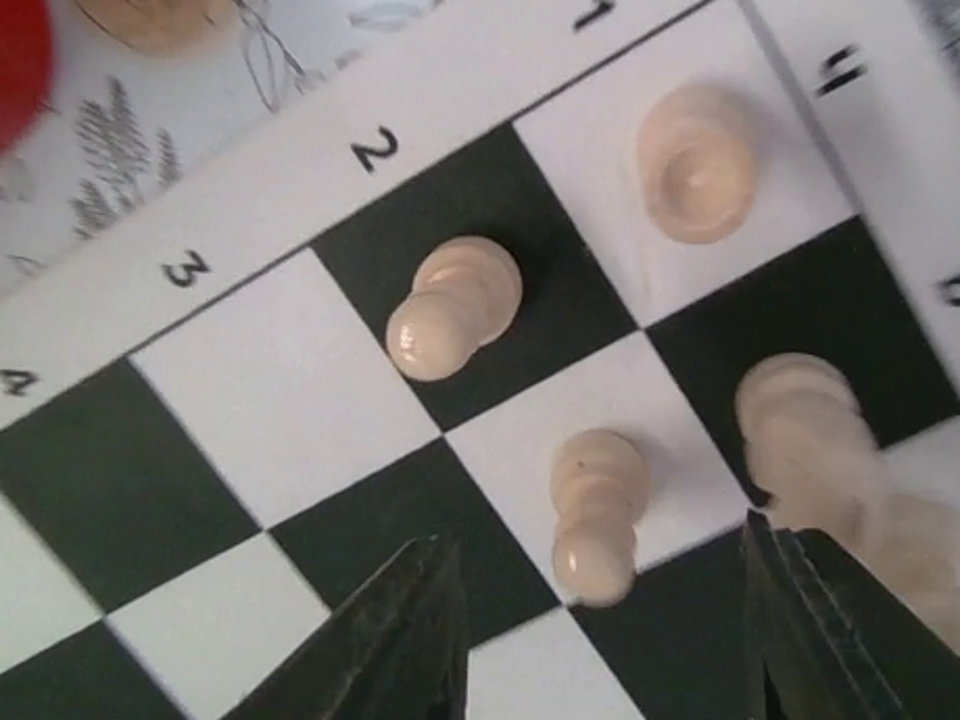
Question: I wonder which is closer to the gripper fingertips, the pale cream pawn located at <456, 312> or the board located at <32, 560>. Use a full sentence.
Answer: Checking the pale cream pawn located at <456, 312> against the board, the one nearer my gripper is the pale cream pawn.

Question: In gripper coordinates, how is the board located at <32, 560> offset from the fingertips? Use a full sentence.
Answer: In gripper coordinates, the offset from the fingertips to the board located at <32, 560> is 10.4 cm to the left, 4.2 cm down and 4.5 cm forward.

